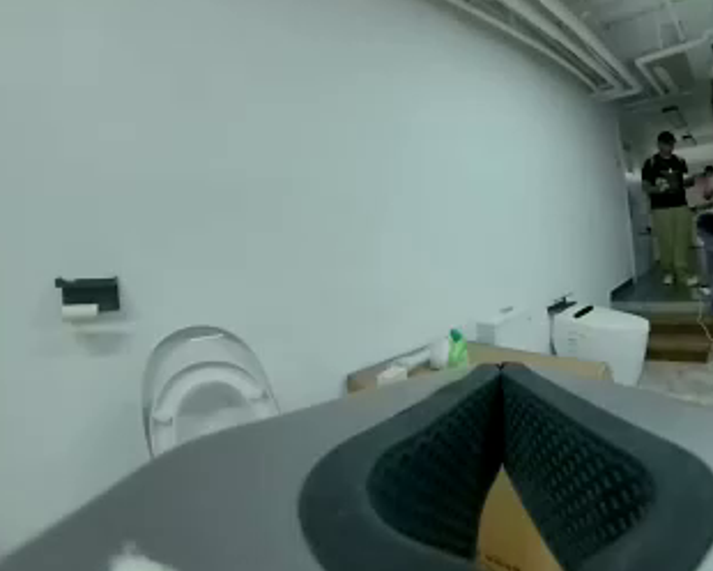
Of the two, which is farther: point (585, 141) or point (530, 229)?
point (585, 141)

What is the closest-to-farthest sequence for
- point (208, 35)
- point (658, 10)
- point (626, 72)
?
point (208, 35) < point (658, 10) < point (626, 72)

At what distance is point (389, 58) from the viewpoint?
4.638ft

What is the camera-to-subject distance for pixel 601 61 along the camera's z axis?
76.85 inches

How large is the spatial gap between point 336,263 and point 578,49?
92.55 inches

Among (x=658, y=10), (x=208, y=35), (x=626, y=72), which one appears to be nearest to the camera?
(x=208, y=35)

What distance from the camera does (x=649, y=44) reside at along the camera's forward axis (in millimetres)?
1793

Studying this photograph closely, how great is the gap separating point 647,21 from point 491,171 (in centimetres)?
214.6

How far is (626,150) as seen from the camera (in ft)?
10.525

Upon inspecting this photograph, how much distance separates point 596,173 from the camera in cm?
257.0

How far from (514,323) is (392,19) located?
164.5cm

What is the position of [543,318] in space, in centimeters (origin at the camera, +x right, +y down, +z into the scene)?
(117.2, 26.8, 206.2)

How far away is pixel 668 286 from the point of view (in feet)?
8.412

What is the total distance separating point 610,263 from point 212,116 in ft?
10.832

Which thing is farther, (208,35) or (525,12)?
(525,12)

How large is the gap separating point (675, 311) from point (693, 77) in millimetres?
2621

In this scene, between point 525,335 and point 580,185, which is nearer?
point 525,335

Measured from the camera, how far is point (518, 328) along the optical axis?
1662mm

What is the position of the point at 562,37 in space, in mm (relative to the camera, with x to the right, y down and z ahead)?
(1294, -1683, 1666)

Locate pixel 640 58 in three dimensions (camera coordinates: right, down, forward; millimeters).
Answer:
(2281, -1881, 1809)

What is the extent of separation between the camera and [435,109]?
1.572m

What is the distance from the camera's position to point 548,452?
81 millimetres

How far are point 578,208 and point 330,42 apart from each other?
2.267m
